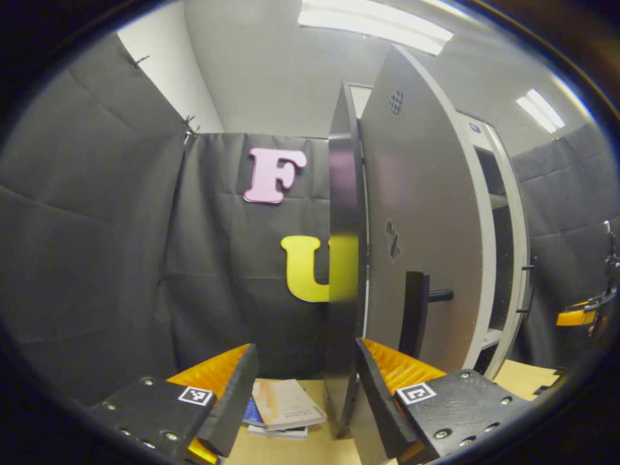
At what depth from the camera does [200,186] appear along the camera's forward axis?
0.876 metres

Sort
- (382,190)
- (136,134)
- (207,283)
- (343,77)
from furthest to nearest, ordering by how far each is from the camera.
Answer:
(343,77), (207,283), (136,134), (382,190)

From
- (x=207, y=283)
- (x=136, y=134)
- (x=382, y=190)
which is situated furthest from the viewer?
(x=207, y=283)

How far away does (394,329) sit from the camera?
25.0 centimetres

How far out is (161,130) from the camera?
0.668 meters

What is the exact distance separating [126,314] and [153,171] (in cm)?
60.9

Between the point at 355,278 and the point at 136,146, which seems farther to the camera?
the point at 136,146

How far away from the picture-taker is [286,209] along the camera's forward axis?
0.975 metres

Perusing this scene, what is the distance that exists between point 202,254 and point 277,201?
0.426m

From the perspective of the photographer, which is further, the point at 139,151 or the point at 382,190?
the point at 139,151

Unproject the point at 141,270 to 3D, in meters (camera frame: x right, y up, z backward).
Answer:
(-0.564, -0.145, -0.551)

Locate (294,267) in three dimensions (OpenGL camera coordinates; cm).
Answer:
(-6.6, -17.2, -91.5)

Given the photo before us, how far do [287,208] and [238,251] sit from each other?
31.4cm

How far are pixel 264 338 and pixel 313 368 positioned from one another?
29.3 cm

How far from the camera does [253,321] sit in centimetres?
80.3

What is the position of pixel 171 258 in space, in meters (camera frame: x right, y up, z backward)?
(-0.553, -0.115, -0.732)

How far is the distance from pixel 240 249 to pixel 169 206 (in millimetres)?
381

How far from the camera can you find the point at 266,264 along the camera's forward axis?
88.8cm

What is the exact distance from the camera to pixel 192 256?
77.8cm

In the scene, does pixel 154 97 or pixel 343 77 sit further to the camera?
pixel 343 77

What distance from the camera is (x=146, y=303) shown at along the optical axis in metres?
0.532

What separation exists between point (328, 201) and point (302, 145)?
1.275 feet

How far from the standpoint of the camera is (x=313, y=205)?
3.307 ft
